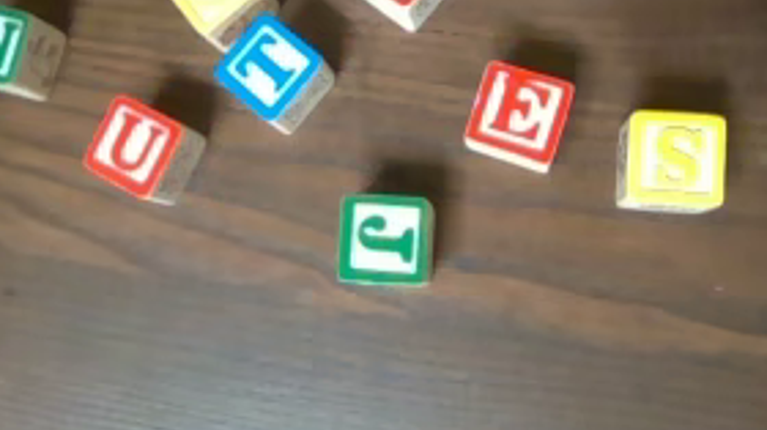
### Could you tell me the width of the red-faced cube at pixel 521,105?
3.1 centimeters.

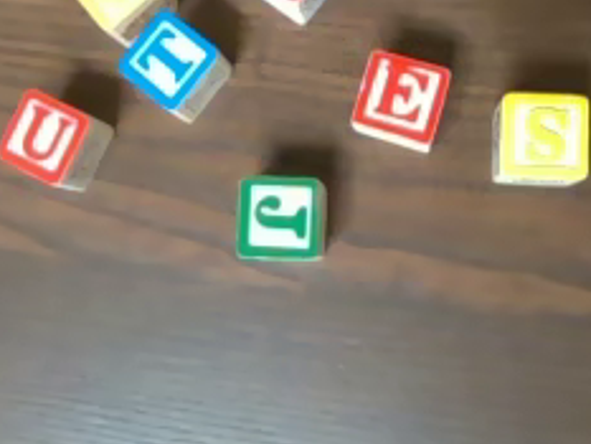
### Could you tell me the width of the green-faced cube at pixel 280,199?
3.2 centimeters.

